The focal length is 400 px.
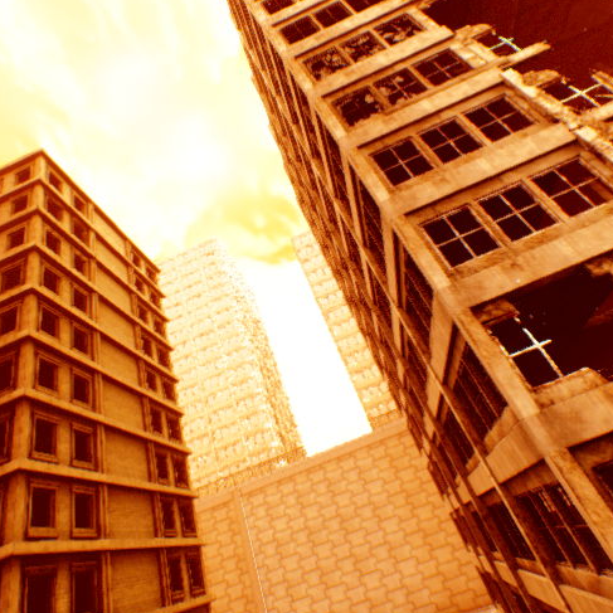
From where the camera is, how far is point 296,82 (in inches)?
609

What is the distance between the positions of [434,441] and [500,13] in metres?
21.7

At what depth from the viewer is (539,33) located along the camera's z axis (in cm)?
1839

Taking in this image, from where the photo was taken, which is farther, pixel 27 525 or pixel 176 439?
pixel 176 439

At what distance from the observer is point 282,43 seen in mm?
15611

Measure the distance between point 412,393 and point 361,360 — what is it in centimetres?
4341

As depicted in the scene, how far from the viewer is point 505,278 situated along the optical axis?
906cm

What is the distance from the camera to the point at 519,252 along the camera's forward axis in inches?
370

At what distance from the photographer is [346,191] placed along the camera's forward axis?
50.9 feet

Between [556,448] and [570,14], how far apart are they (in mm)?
20241

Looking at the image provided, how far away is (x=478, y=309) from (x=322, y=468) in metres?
46.4

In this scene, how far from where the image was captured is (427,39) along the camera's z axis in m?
13.6

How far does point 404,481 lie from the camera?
4857cm

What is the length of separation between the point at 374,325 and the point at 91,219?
2236cm

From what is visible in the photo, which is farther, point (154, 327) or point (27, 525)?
point (154, 327)

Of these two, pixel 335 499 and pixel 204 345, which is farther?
pixel 204 345

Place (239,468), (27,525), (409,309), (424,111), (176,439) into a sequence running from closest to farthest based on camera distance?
(424,111), (409,309), (27,525), (176,439), (239,468)

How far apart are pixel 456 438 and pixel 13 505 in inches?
658

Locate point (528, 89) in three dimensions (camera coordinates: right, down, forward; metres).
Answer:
(6.10, -6.03, 11.37)

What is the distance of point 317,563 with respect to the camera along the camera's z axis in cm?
4662

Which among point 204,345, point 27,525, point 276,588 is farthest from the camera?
point 204,345

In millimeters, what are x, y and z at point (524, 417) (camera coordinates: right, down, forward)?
(3923, 1988, 7773)

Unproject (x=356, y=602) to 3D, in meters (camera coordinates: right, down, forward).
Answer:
(5.04, 30.80, 44.39)
